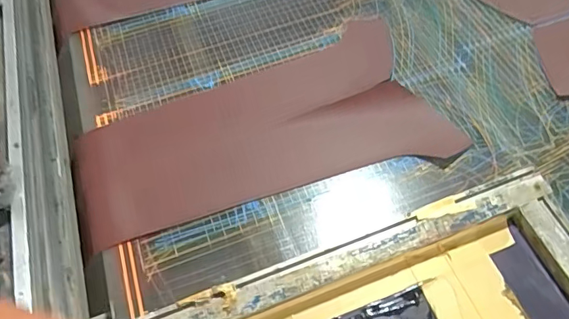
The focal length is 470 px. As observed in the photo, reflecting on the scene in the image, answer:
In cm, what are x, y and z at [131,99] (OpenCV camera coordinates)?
(-21.6, -8.6, 66.8)

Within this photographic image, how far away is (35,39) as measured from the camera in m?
0.740

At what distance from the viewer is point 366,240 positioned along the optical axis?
0.512m

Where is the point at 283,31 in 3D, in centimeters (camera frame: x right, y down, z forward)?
(-0.2, -20.2, 73.0)

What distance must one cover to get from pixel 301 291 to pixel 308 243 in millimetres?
68

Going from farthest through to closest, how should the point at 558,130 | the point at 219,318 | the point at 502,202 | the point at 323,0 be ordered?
the point at 323,0 > the point at 558,130 > the point at 502,202 > the point at 219,318

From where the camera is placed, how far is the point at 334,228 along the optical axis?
0.548 meters

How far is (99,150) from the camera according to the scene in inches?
24.34

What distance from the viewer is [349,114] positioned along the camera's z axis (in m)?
0.627

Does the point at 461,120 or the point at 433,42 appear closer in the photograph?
the point at 461,120

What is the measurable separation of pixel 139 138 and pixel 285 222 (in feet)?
0.757

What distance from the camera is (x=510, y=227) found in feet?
1.770

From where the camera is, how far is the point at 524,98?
2.103ft

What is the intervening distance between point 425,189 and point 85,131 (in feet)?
1.499

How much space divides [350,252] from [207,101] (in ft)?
0.978

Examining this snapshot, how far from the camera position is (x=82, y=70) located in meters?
0.687

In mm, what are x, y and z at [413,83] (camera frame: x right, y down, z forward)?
(187, -110, 673)

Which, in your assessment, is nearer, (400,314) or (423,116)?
(400,314)

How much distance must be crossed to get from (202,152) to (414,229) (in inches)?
11.13

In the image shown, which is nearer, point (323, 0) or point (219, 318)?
point (219, 318)

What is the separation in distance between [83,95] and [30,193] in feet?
0.530

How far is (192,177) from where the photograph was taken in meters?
0.601

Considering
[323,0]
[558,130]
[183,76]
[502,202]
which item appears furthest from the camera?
[323,0]
